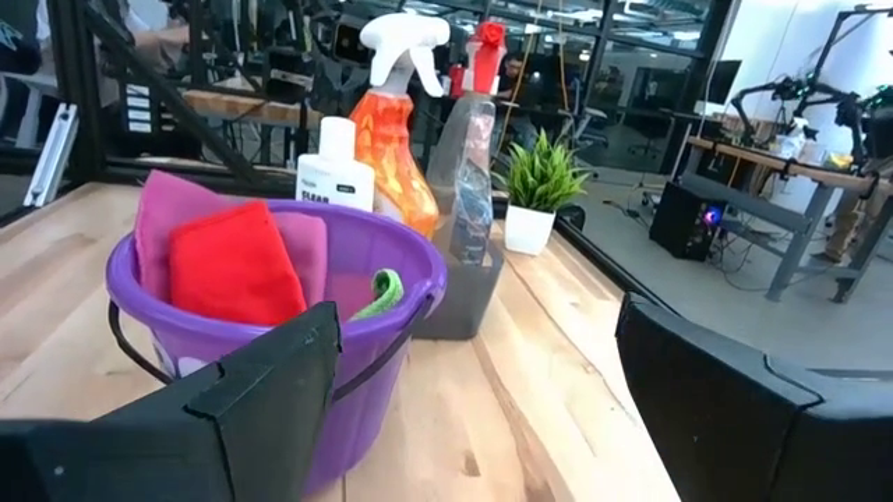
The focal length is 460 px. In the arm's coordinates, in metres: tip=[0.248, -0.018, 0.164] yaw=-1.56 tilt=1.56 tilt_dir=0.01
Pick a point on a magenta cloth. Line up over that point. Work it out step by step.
Magenta cloth: pixel (165, 209)
Spot straight below the gripper: below the picture
Gap right in the picture ≈ -0.155 m
Gap up in the picture ≈ 0.133 m
Picture right, in the arm's axes = (cos(yaw), sin(yaw)) = (cos(-1.56), sin(-1.56)) = (0.011, -1.000)
Picture up, in the arm's axes = (-sin(yaw), cos(yaw)) = (1.000, 0.011)
Move = gap right * picture right + gap up * picture up = -0.155 * (0.011, -1.000) + 0.133 * (1.000, 0.011) = (0.131, 0.156) m
New position = tip + move = (0.248, -0.018) + (0.131, 0.156) = (0.379, 0.138) m
Length of the move = sqrt(0.131^2 + 0.156^2) = 0.204 m
Already lined up (within 0.02 m)? 0.204 >= 0.02, so no
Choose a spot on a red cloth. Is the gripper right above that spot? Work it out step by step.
Red cloth: pixel (239, 265)
Spot straight below the gripper: below the picture
Gap right in the picture ≈ -0.110 m
Gap up in the picture ≈ 0.116 m
Picture right, in the arm's axes = (cos(yaw), sin(yaw)) = (cos(-1.56), sin(-1.56)) = (0.011, -1.000)
Picture up, in the arm's axes = (-sin(yaw), cos(yaw)) = (1.000, 0.011)
Move = gap right * picture right + gap up * picture up = -0.110 * (0.011, -1.000) + 0.116 * (1.000, 0.011) = (0.115, 0.111) m
New position = tip + move = (0.248, -0.018) + (0.115, 0.111) = (0.363, 0.093) m
Length of the move = sqrt(0.115^2 + 0.111^2) = 0.160 m
Lined up (within 0.02 m)? 0.160 >= 0.02, so no
